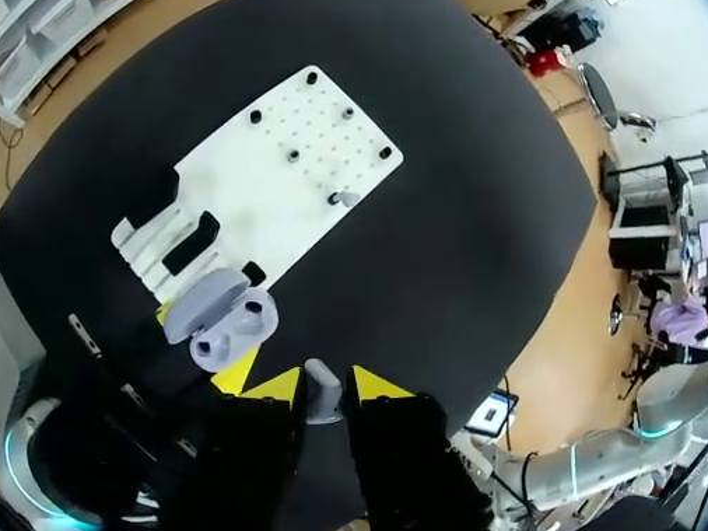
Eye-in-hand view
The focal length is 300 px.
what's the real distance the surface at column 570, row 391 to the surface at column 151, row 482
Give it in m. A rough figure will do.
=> 2.34
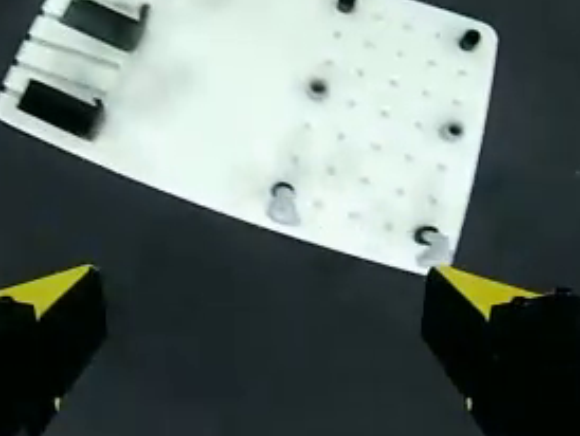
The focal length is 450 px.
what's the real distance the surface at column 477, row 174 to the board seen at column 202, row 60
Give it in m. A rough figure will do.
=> 0.17
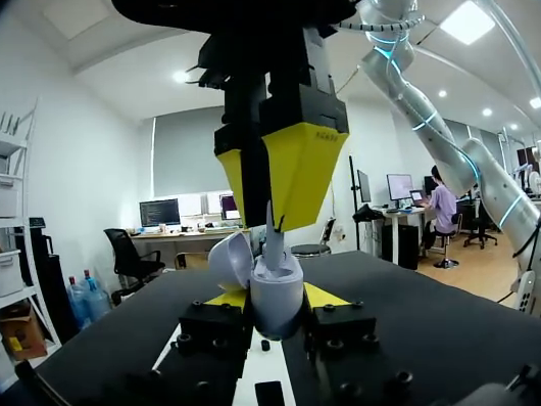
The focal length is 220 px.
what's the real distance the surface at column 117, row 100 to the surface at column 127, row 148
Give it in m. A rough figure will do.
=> 0.73
